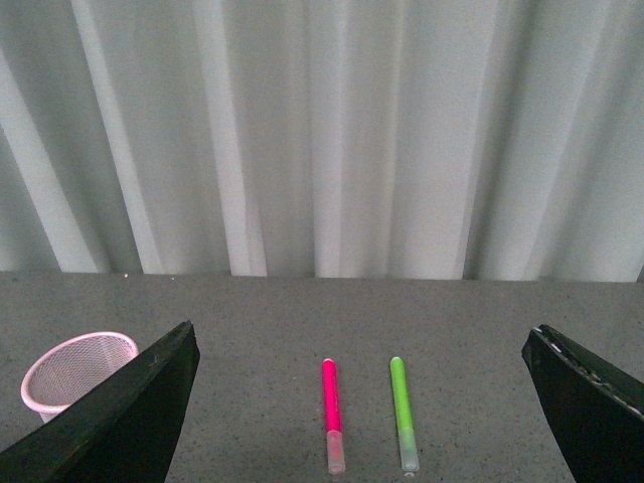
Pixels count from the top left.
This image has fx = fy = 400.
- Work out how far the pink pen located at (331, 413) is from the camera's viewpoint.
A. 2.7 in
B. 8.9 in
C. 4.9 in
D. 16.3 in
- D
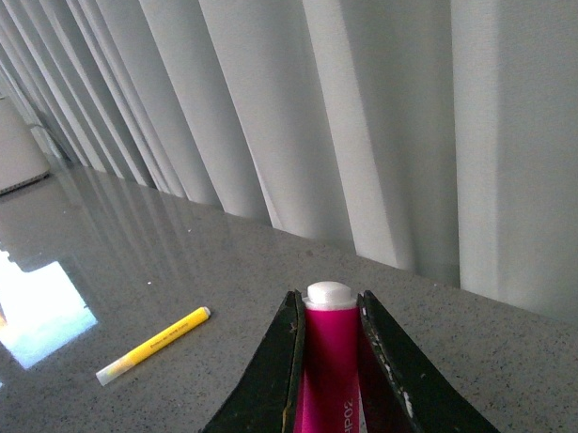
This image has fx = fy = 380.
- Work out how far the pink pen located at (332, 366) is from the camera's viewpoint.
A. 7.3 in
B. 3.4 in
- B
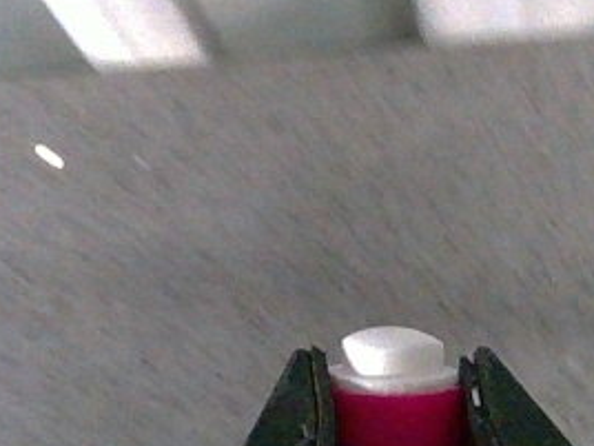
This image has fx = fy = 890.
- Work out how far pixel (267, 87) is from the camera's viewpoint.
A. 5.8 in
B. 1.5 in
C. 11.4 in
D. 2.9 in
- C
